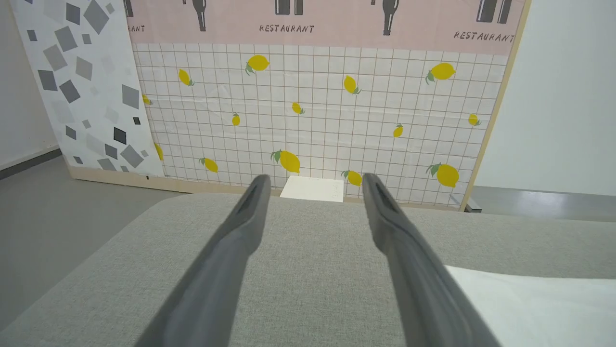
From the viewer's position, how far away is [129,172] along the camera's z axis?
3.625ft

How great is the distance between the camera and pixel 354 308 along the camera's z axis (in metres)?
0.224

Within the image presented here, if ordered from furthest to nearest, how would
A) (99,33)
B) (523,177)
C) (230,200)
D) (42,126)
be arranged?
(42,126), (523,177), (99,33), (230,200)

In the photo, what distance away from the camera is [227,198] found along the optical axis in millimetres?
435

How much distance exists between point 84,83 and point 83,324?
3.662 ft

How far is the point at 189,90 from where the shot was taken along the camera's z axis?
0.890m

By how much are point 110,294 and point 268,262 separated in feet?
0.551

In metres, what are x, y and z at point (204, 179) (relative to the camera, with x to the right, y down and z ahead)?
(-0.452, 0.063, 1.056)

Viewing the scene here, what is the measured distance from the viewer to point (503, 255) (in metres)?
0.294

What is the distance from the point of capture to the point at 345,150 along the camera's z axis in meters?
0.902

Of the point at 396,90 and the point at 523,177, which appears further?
the point at 523,177

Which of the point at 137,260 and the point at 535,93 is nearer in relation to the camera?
the point at 137,260

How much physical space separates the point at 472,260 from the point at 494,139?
3.081 ft

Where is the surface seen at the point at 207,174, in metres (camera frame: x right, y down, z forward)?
(-0.437, 0.041, 1.045)

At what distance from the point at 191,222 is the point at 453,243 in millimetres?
376

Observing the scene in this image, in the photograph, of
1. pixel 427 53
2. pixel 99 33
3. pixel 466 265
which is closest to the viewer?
pixel 466 265

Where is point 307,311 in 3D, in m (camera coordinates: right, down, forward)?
(0.001, 0.138, 0.223)

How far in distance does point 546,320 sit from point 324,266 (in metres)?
0.219

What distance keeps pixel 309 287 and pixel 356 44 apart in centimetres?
73.2

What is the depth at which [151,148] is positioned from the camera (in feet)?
3.369

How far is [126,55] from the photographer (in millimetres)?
861

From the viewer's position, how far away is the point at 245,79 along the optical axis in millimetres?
844

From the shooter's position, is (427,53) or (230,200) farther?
(427,53)
